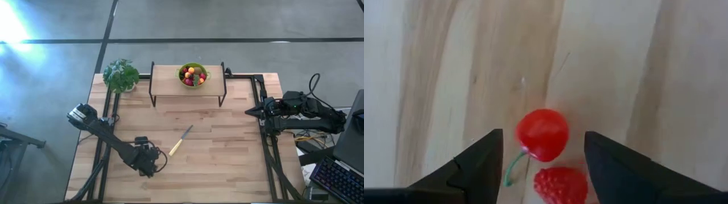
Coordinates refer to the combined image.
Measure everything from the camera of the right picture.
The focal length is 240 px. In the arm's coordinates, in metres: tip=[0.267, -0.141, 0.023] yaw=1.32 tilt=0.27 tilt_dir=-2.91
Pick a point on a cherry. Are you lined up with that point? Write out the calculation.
Cherry: pixel (542, 133)
Spot straight below the gripper: (544, 139)
Gap right in the image ≈ -0.002 m
Gap up in the image ≈ 0.003 m
Image right, in the arm's axes = (cos(yaw), sin(yaw)) = (cos(1.32), sin(1.32)) = (0.248, 0.969)
Image up, in the arm's axes = (-sin(yaw), cos(yaw)) = (-0.969, 0.248)
Move = gap right · image right + gap up · image up = -0.002 · (0.248, 0.969) + 0.003 · (-0.969, 0.248) = (-0.003, -0.001) m
Target = tip + move = (0.267, -0.141) + (-0.003, -0.001) = (0.264, -0.142) m
Length of the move = √((-0.003)² + (-0.001)²) = 0.003 m
Lined up (within 0.02 m)? 0.003 < 0.02, so yes
